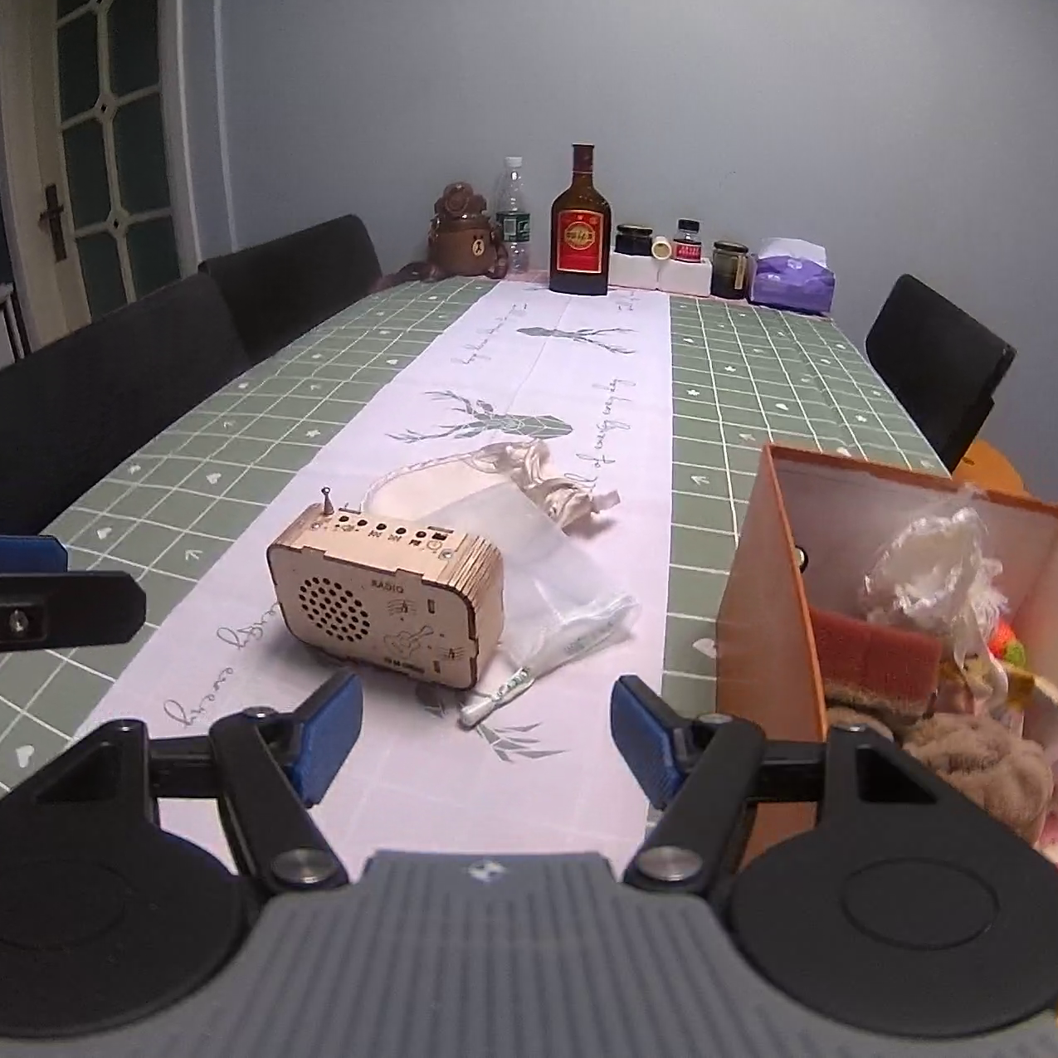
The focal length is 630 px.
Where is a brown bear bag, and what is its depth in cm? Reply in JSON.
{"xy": [462, 232], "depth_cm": 101.3}
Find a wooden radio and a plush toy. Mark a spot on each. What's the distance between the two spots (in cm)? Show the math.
Wooden radio: at (389, 606), depth ≈ 29.2 cm
Plush toy: at (979, 759), depth ≈ 16.1 cm
Difference in the image plane ≈ 22.8 cm
Depth difference = 29.2 - 16.1 = 13.1 cm
Distance = √(difference in the image plane² + depth difference²) = √(22.8² + 13.1²) = 26.3 cm
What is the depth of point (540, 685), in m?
0.32
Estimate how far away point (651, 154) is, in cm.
92.8
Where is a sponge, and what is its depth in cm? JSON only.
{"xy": [875, 655], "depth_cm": 20.3}
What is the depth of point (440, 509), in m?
0.43
